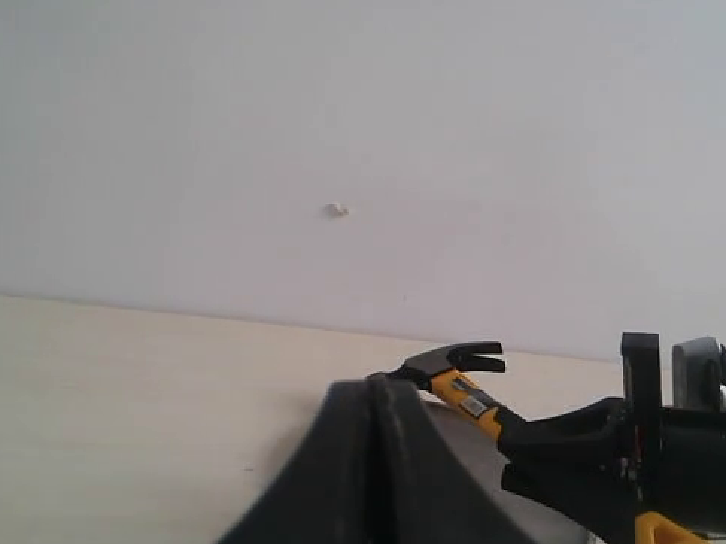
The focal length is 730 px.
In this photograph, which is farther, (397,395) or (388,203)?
(388,203)

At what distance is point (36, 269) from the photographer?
26.22 inches

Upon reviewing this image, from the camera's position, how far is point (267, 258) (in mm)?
697

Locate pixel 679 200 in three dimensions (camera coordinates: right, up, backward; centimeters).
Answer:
(31.7, 7.2, -73.5)

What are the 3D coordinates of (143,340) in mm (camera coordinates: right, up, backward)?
(-188, -58, -636)

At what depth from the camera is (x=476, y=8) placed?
632 millimetres

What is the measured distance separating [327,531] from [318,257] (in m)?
0.632

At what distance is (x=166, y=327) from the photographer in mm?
668

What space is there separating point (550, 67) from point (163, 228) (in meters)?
0.383

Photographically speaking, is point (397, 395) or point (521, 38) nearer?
point (397, 395)

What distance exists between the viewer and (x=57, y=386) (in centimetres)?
54.5

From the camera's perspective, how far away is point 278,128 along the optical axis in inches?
25.57

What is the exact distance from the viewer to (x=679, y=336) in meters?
0.802

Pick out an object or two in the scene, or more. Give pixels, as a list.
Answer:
- hammer [458,376]

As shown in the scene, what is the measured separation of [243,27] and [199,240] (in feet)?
0.643

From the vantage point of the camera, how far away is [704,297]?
2.578ft

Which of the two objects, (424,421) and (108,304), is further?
(108,304)

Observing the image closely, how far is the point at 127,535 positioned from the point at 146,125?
348mm
